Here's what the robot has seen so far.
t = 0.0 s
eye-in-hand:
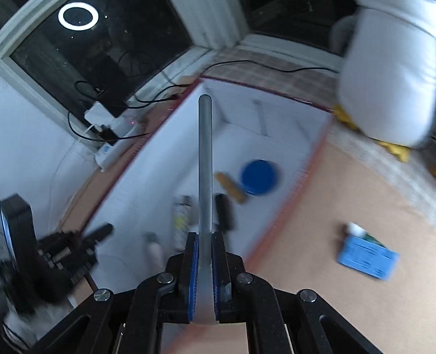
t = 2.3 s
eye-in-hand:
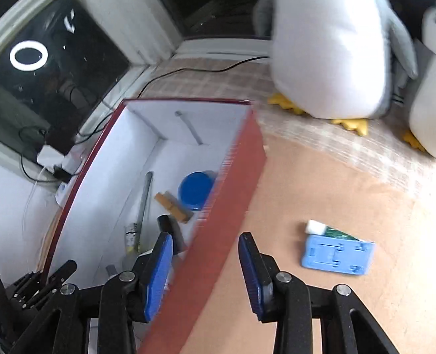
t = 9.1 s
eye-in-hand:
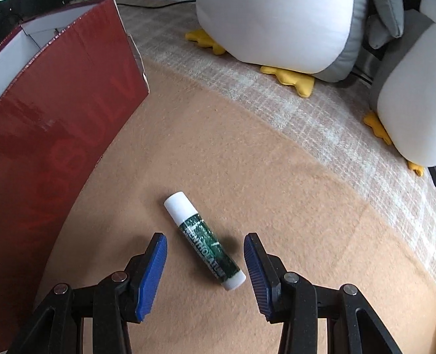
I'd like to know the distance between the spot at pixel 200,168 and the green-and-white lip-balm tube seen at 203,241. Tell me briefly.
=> About 0.054 m apart.
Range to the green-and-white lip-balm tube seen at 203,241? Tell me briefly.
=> Roughly 0.116 m.
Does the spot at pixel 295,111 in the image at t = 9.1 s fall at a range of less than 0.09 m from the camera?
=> no
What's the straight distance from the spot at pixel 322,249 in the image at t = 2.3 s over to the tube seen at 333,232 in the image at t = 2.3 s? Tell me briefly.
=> 0.021 m or so.
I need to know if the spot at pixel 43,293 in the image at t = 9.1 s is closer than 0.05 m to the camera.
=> no
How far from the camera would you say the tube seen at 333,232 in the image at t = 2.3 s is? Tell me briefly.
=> Maybe 0.184 m.
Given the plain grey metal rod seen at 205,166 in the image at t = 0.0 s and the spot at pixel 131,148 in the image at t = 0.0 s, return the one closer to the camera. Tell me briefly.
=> The plain grey metal rod seen at 205,166 in the image at t = 0.0 s.
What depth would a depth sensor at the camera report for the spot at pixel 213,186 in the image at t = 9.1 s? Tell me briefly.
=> 0.144 m, roughly.
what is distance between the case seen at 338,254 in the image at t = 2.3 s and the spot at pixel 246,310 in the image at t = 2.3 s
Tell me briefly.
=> Straight line: 0.116 m.
